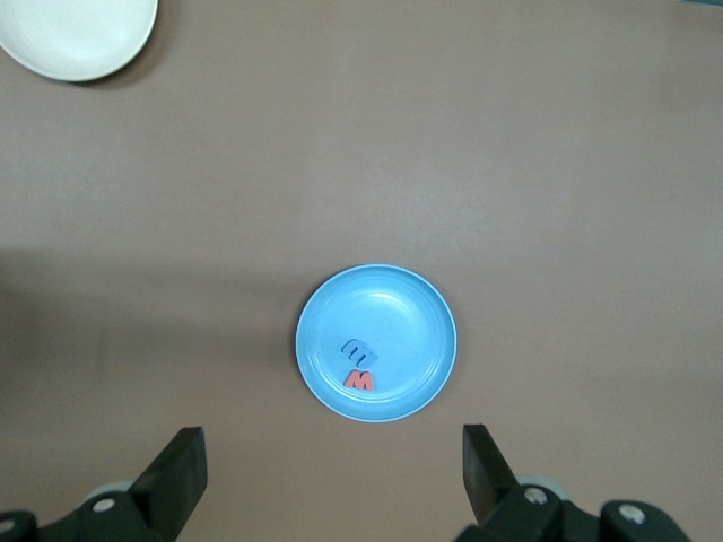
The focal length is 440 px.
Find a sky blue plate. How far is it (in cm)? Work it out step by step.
Pixel: (375, 332)
Edges: (296, 343), (455, 343)
Size in the image = 455 − 296 = 159 px
Physical size ≈ 19.6 cm
Distance from the camera = focal length × physical size / size in the image = 440 × 19.6 / 159 = 54.2 cm
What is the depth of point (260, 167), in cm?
53.7
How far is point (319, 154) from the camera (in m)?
0.538
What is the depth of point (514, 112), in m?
0.542
